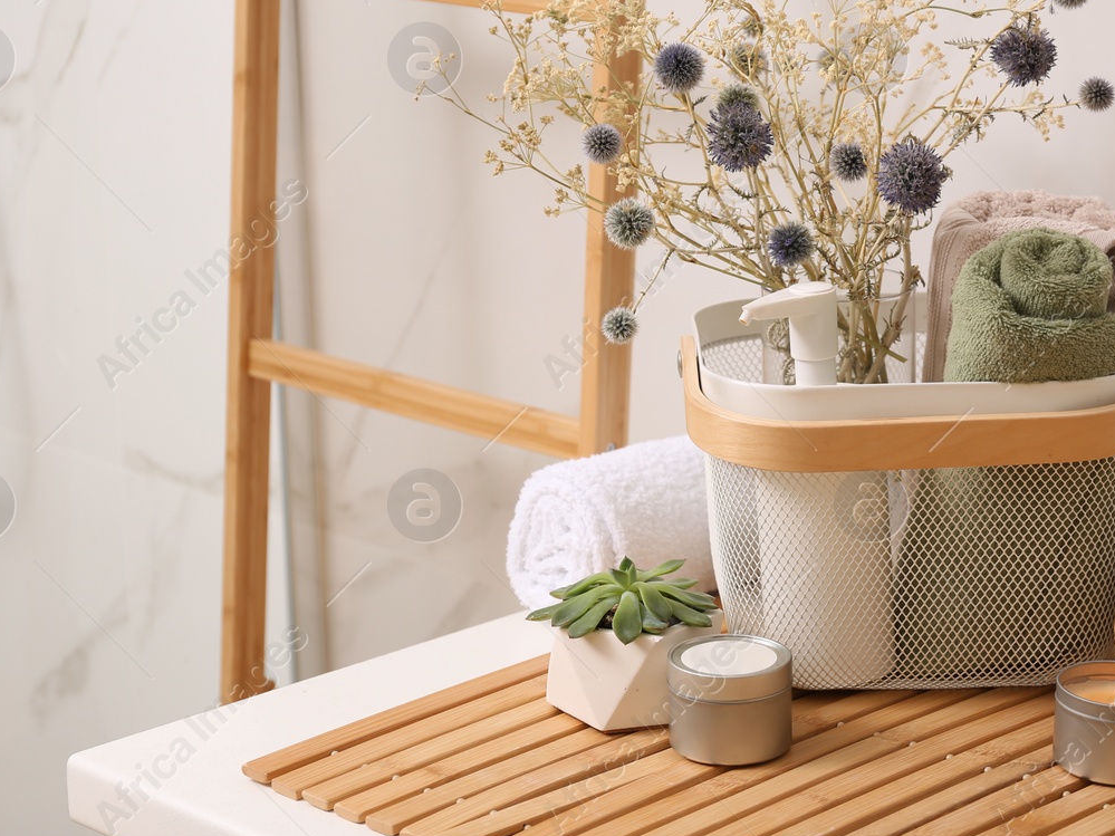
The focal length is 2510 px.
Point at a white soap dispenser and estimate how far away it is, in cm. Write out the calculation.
Location: (817, 530)
Endpoints: (796, 285), (838, 684)
Span in the image = √((838 - 796)² + (684 - 285)²) = 401 px
Physical span ≈ 20.3 cm
Depth = focal length × physical span / span in the image = 2510 × 20.3 / 401 = 127.1 cm
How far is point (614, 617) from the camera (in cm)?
124.7
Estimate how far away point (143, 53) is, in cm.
192.7
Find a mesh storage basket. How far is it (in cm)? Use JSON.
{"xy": [916, 529], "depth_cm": 126.9}
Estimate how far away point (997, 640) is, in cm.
127.8
